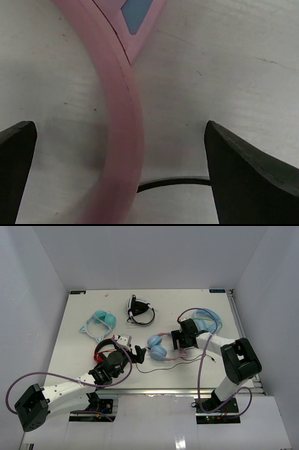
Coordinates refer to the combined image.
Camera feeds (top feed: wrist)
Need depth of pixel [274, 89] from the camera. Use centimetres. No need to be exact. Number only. 15
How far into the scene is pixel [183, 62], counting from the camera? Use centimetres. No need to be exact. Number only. 14
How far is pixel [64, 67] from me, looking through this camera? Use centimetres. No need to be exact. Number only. 14
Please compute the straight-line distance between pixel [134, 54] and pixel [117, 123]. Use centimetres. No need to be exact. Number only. 3
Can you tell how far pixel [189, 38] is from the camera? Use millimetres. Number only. 141
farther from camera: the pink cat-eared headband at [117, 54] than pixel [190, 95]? no
